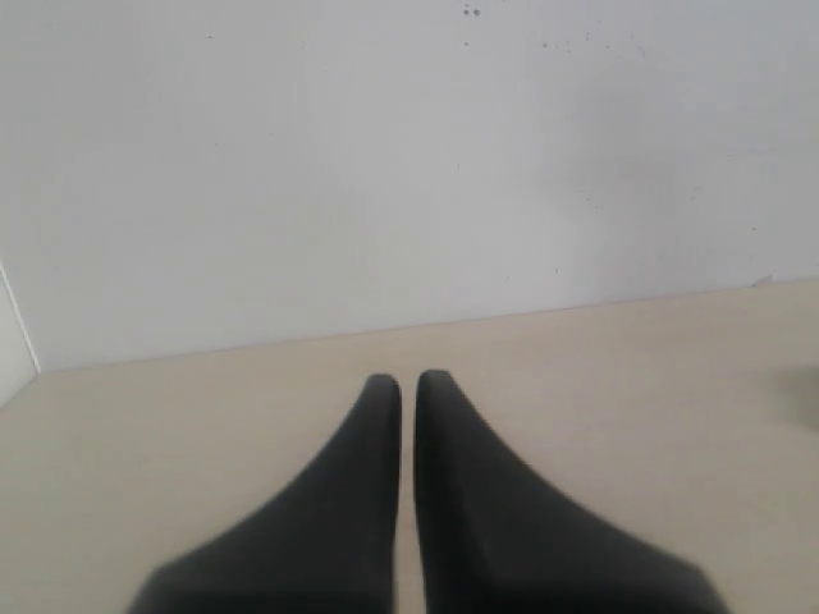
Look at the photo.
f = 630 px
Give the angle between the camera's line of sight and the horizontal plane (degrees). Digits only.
23
